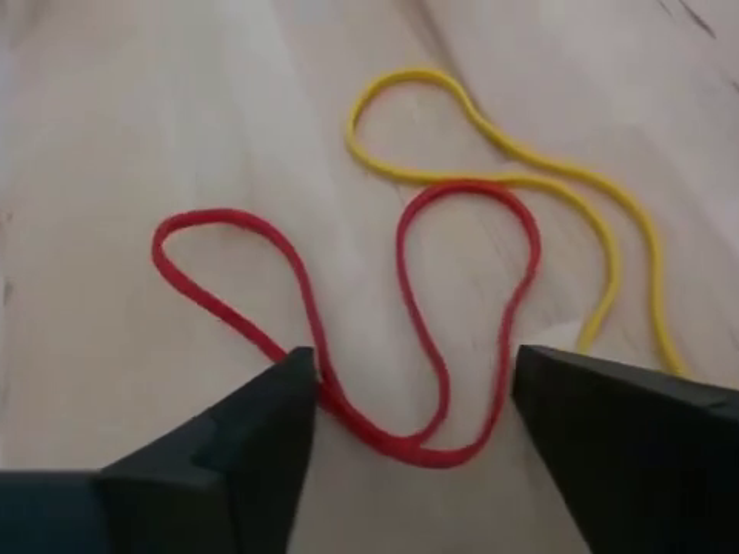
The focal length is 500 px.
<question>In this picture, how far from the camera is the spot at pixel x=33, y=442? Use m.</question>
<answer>0.079 m</answer>
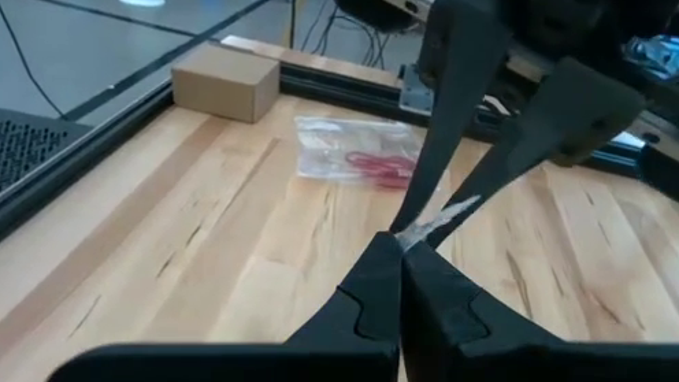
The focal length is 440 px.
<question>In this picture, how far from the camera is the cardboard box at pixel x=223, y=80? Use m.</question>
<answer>0.539 m</answer>
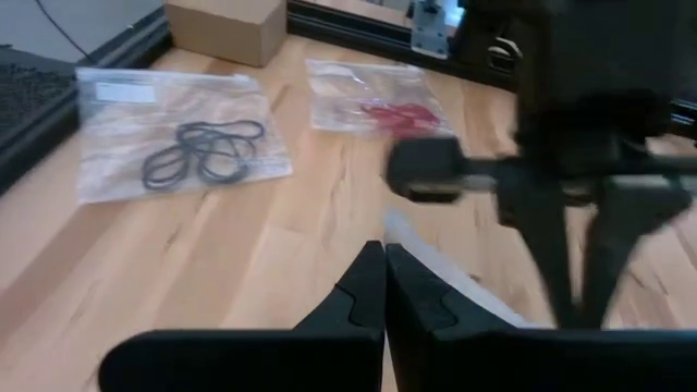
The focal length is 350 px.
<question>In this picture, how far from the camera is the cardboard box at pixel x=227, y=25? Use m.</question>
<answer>0.388 m</answer>
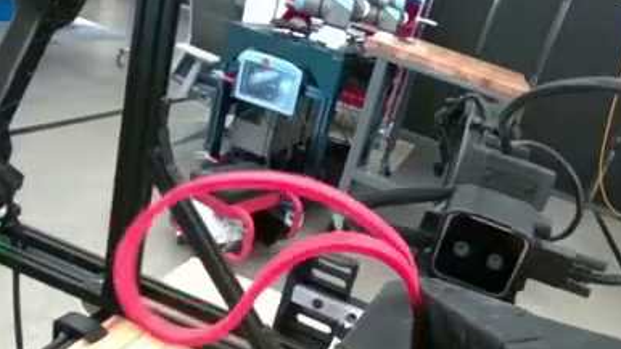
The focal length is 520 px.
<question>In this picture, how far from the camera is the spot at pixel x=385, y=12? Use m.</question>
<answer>3.126 m</answer>
